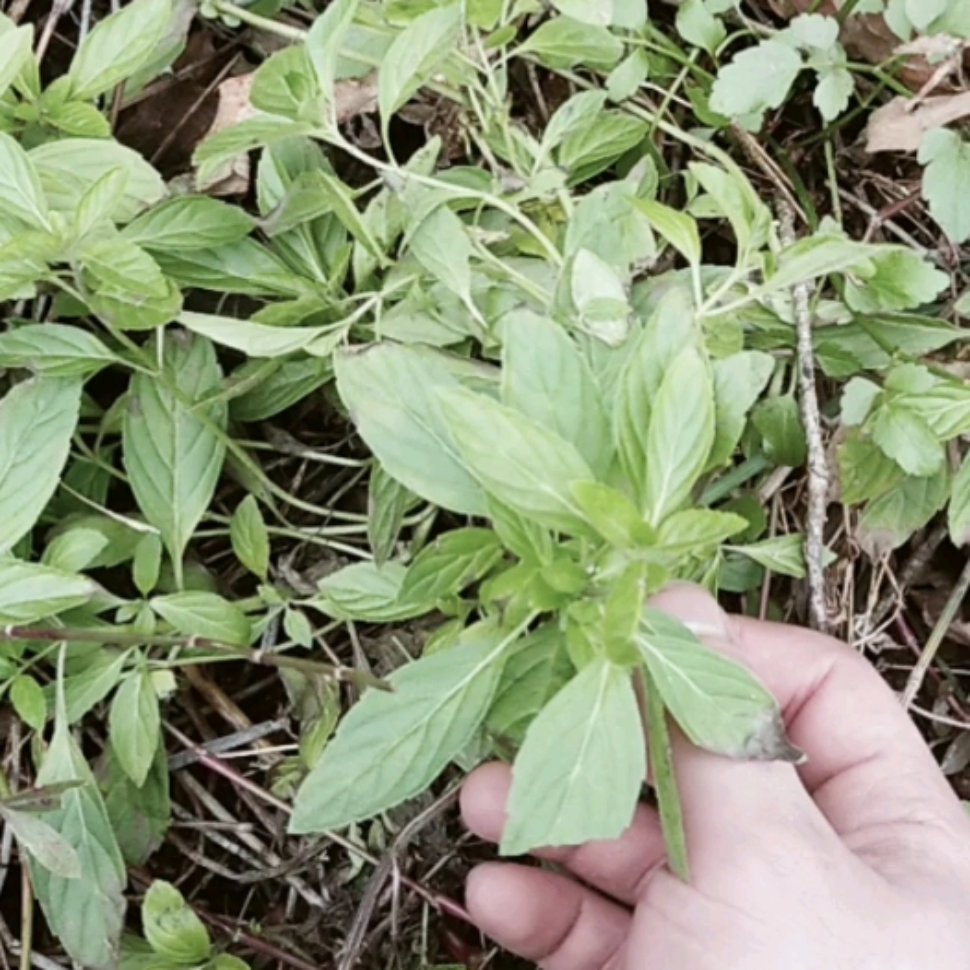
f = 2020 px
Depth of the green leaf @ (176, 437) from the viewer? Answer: Roughly 49.1 centimeters
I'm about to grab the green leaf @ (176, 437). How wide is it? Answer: Roughly 2.5 centimeters
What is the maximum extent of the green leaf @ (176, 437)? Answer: Roughly 5.9 centimeters
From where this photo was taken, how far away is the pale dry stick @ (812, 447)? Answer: Roughly 47.6 centimeters
